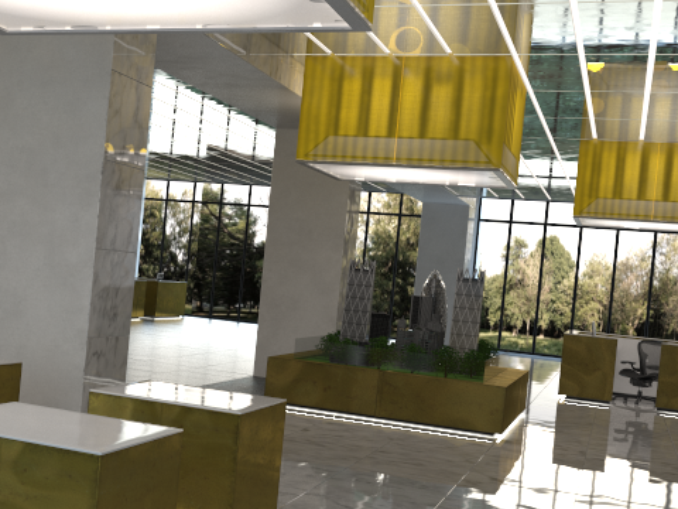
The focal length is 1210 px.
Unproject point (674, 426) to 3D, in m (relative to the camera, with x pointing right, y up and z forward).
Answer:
(6.06, -3.34, 27.23)

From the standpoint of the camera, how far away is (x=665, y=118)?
2684 cm

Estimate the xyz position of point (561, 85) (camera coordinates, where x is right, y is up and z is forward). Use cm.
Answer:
(354, 288, 2331)

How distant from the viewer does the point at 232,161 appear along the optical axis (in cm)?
4280

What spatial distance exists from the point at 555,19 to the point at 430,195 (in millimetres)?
27496

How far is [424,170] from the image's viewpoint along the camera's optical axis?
2142 centimetres

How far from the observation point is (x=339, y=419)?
20.8 meters

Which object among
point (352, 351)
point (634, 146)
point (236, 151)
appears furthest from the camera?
point (236, 151)

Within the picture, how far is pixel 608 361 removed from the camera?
101 feet

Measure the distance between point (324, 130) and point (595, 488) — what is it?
23.7 ft

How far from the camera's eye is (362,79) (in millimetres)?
20980

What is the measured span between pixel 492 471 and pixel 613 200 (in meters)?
15.0

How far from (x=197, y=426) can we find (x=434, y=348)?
13.6m

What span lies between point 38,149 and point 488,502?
20.4ft

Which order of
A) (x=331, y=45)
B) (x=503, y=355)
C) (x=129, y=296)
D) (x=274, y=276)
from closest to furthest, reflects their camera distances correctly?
1. (x=129, y=296)
2. (x=331, y=45)
3. (x=503, y=355)
4. (x=274, y=276)

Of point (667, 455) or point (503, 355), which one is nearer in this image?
point (667, 455)

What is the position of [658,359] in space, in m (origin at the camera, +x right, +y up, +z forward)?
(6.88, -2.44, 32.28)

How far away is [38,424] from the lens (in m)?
7.69

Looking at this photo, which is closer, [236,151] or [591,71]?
[591,71]

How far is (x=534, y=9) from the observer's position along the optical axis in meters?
17.2

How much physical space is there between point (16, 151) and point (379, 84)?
852cm

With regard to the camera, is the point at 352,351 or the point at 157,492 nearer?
the point at 157,492

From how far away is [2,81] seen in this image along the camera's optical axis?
44.9 ft
